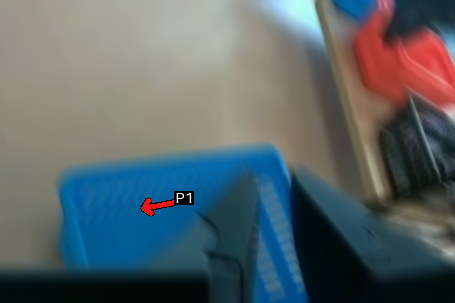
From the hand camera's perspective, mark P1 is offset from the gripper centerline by 77 millimeters down.
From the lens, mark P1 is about 242 millimeters away.
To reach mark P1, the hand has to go left.
